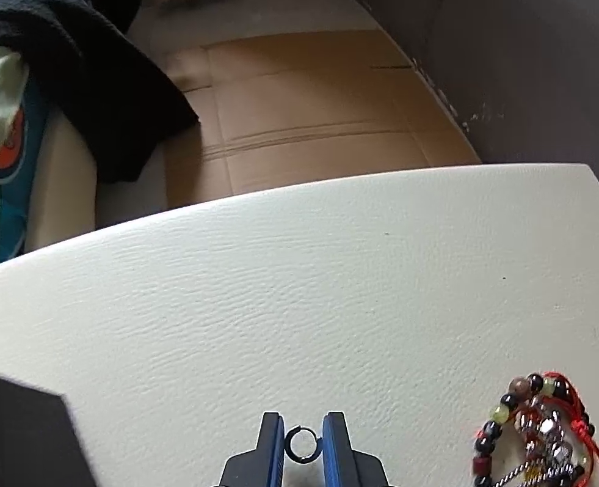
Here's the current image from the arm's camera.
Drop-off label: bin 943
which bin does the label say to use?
Bin 943

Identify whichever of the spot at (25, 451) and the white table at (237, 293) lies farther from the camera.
the white table

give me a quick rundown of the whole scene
A wrist camera looks across a white table, with a small dark ring between the gripper jaws and beaded jewelry at the lower right. A black object sits at the lower left edge. Beyond the table there's flattened cardboard on the floor, a dark wall on the right and black fabric draped on the left.

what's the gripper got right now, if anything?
There's a small dark ring between the gripper's jaws.

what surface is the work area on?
A white tabletop with a textured finish

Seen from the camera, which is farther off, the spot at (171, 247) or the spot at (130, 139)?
the spot at (130, 139)

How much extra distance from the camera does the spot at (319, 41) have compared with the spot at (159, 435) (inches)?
34.9 inches

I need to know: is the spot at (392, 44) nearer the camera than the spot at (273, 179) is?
no

